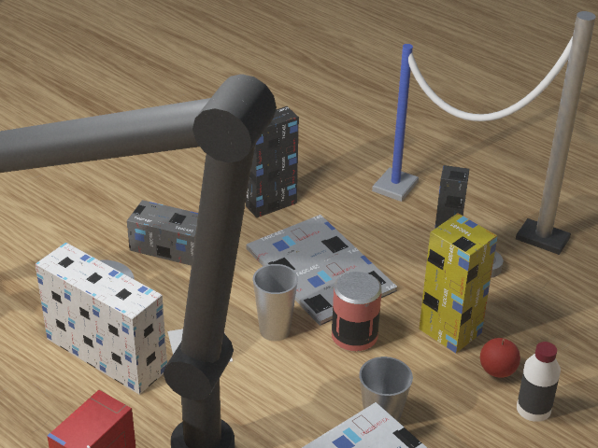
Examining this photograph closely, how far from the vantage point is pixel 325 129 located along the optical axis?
2.334m

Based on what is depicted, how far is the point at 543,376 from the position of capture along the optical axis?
169.2 centimetres

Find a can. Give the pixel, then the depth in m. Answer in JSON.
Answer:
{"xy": [356, 311], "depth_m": 1.794}

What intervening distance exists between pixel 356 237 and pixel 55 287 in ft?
1.854

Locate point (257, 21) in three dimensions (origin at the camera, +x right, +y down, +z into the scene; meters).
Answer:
(-0.094, -0.458, 2.663)

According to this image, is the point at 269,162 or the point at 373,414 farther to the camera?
the point at 269,162

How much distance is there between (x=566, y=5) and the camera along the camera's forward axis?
108.41 inches

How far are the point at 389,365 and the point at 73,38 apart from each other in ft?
4.032

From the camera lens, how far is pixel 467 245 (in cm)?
174.5

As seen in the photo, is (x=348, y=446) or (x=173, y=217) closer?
(x=348, y=446)

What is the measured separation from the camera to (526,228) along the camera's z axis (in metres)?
2.080

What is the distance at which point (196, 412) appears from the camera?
159.4 cm

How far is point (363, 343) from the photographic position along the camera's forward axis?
1839 mm

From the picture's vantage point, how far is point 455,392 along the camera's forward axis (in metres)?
1.790

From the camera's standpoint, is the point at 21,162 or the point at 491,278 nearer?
the point at 21,162

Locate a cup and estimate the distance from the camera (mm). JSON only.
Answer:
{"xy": [275, 300], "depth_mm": 1800}

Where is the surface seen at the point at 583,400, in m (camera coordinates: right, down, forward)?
(0.431, 0.268, 1.782)

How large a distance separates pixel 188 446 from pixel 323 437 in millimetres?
195

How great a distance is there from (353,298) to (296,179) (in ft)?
1.262
